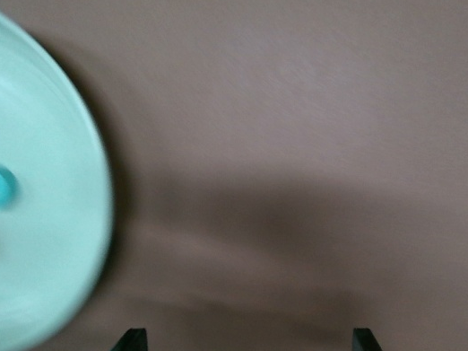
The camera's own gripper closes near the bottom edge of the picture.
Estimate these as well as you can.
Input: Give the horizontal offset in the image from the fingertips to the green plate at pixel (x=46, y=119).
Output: 11.5 centimeters left.
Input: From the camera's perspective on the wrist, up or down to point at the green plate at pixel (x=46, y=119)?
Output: Up.
